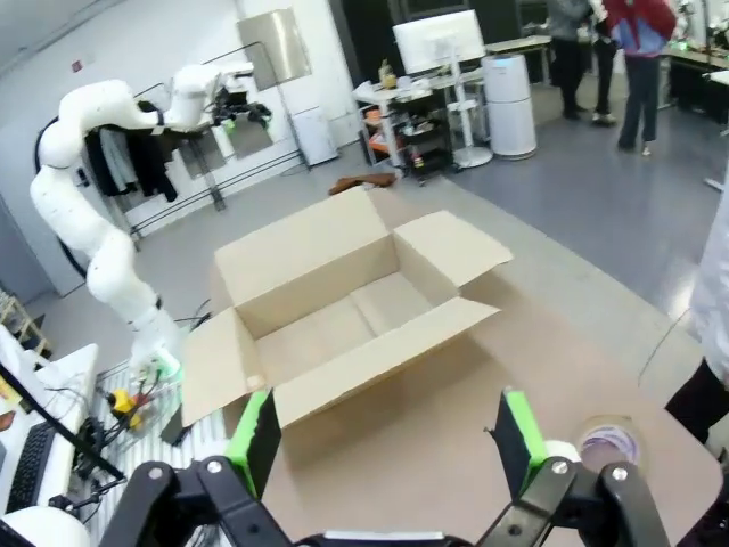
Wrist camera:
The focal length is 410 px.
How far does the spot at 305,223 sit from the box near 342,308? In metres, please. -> 0.2
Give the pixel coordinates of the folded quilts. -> not in view
